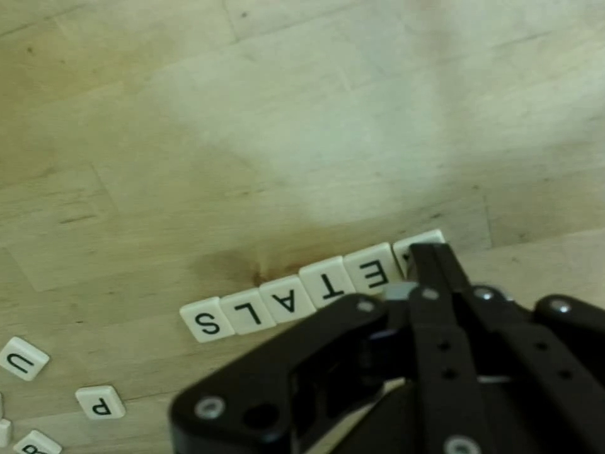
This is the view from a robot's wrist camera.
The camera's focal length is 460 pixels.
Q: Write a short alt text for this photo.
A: A black gripper reaches over a row of white letter tiles on a wooden surface.
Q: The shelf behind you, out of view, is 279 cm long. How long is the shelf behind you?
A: 279 cm
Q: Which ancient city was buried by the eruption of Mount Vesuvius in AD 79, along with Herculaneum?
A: Pompeii
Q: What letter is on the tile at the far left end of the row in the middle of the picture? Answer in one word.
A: S
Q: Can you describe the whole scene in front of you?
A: I'm looking down at a pale wooden surface with a slanted row of white letter tiles on it. My black gripper covers the lower right and partly hides the right end of the row. A few more tiles lie loose in the lower left corner.
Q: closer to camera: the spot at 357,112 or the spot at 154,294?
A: The spot at 357,112.
